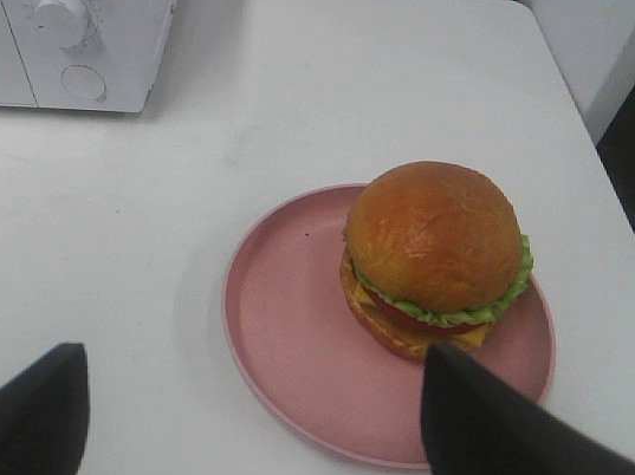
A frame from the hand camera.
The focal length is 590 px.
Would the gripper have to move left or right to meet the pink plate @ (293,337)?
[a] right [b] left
a
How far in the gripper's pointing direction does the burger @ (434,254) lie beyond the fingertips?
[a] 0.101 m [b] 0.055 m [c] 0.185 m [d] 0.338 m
c
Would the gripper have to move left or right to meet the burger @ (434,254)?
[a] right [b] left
a
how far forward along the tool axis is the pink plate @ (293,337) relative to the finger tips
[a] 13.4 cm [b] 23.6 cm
b
